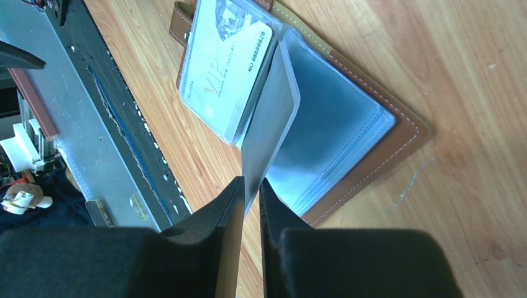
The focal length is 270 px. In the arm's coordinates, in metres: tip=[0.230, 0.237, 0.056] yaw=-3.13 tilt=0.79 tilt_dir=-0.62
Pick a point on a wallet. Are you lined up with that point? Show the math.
Wallet: pixel (322, 133)
Spot straight below the gripper: (282, 163)
Error right in the picture ≈ 0.026 m
Error up in the picture ≈ 0.028 m
Picture right, in the arm's axes = (cos(yaw), sin(yaw)) = (cos(-3.13), sin(-3.13)) = (-1.000, -0.012)
Picture up, in the arm's axes = (-sin(yaw), cos(yaw)) = (0.012, -1.000)
Move = error right × picture right + error up × picture up = 0.026 × (-1.000, -0.012) + 0.028 × (0.012, -1.000) = (-0.026, -0.028) m
New position = tip + move = (0.230, 0.237) + (-0.026, -0.028) = (0.204, 0.209) m
Distance to move = √((-0.026)² + (-0.028)²) = 0.038 m
Lined up (within 0.02 m)? 0.038 ≥ 0.02, so no
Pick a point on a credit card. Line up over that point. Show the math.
Credit card: pixel (229, 38)
Spot straight below the gripper: (282, 163)
Error right in the picture ≈ -0.037 m
Error up in the picture ≈ 0.072 m
Picture right, in the arm's axes = (cos(yaw), sin(yaw)) = (cos(-3.13), sin(-3.13)) = (-1.000, -0.012)
Picture up, in the arm's axes = (-sin(yaw), cos(yaw)) = (0.012, -1.000)
Move = error right × picture right + error up × picture up = -0.037 × (-1.000, -0.012) + 0.072 × (0.012, -1.000) = (0.038, -0.072) m
New position = tip + move = (0.230, 0.237) + (0.038, -0.072) = (0.268, 0.165) m
Distance to move = √(0.038² + (-0.072)²) = 0.081 m
Lined up before the move (within 0.02 m)? 0.081 ≥ 0.02, so no
